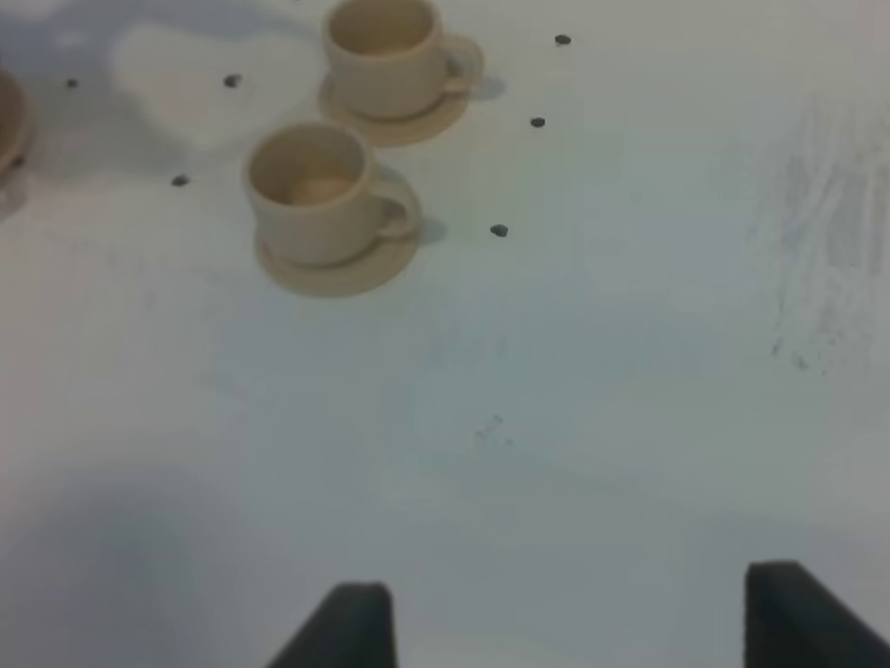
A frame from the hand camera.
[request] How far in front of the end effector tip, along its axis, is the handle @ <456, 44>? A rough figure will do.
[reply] 44 centimeters
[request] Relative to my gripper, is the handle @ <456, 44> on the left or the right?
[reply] Left
